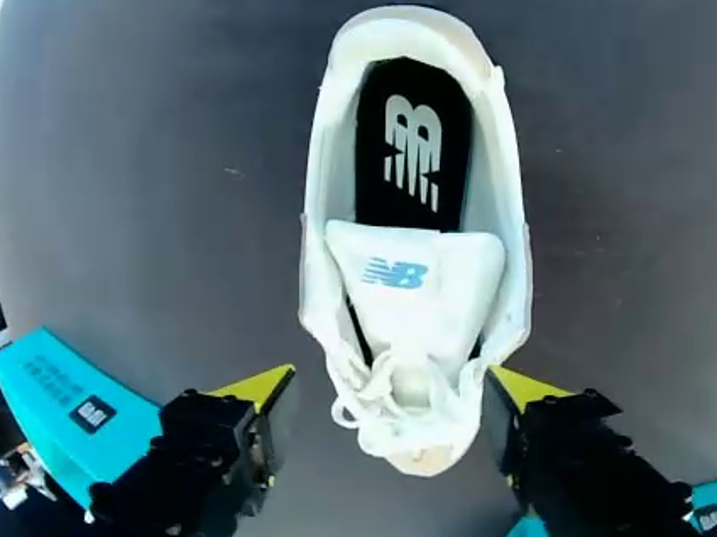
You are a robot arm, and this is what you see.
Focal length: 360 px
**What is the distance between the camera and the white sneaker at [411, 277]?**
13.2 cm

**I'd like to know the distance between the white sneaker at [411, 277] and the surface at [290, 181].**
14.0 cm

**Along the viewing direction, how far away is the surface at [685, 242]?**
17.7 cm

**What's the straight distance from the surface at [288, 510] over to the surface at [460, 19]?**
54.3 cm

**How far does the surface at [129, 4] lie from the point of view of this shot?**
22.3 cm

